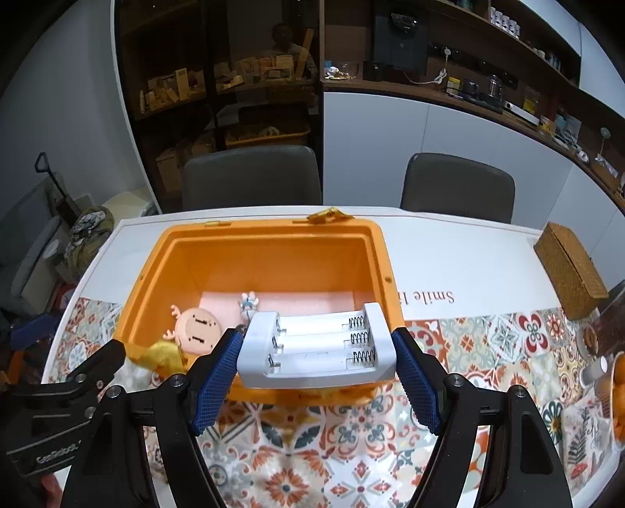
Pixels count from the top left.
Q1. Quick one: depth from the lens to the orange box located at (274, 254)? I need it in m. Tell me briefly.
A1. That's 0.317 m.

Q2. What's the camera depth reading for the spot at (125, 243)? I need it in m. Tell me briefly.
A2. 0.498 m from the camera.

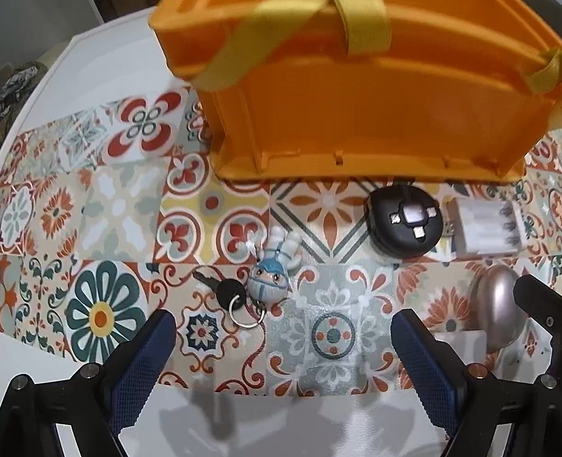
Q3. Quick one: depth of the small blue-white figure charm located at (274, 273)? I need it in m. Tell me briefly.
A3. That's 0.175 m.

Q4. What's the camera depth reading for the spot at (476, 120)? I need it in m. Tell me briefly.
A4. 0.154 m from the camera.

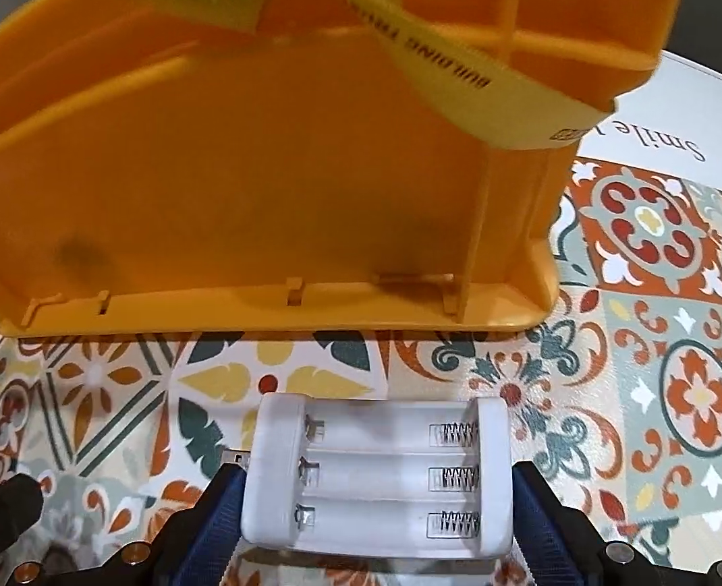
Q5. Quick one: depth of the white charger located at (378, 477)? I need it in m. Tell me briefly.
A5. That's 0.107 m.

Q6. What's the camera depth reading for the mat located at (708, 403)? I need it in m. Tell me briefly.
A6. 0.129 m from the camera.

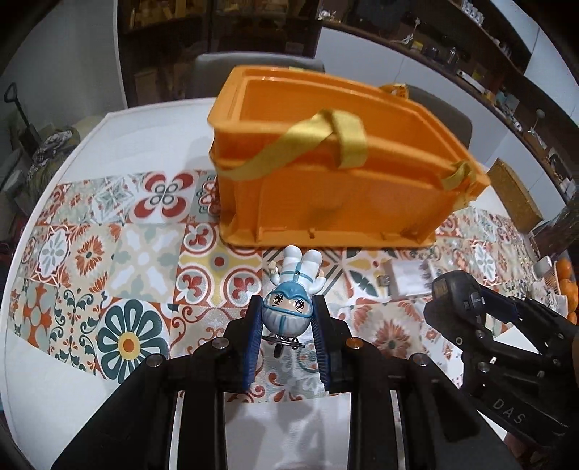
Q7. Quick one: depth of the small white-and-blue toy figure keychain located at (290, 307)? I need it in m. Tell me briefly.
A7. That's 0.107 m.

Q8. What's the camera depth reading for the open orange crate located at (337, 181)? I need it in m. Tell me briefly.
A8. 0.171 m from the camera.

